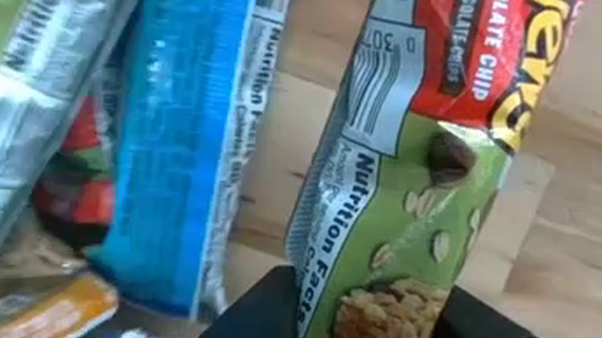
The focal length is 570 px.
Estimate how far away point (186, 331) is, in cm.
15.0
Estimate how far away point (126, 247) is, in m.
0.127
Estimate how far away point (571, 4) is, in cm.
8.1
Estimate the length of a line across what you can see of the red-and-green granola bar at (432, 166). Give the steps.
Physical size ≈ 3.0 cm
Endpoints: (328, 118), (496, 196)
Size in the image = √((496 − 328)² + (196 − 118)²) = 185 px
